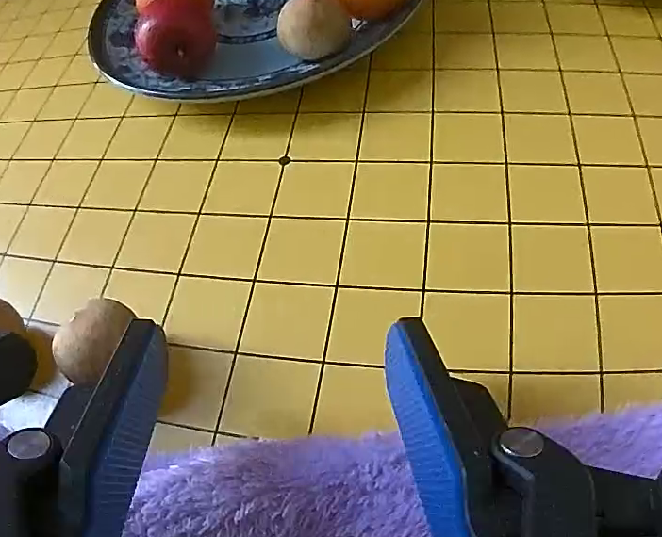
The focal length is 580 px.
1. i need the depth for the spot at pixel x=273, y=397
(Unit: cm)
14.5
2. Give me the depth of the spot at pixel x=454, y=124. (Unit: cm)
18.3
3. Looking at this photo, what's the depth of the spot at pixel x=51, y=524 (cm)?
6.4
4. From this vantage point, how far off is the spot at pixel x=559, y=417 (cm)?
13.0
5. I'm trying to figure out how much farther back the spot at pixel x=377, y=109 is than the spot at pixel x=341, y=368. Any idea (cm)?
4.5
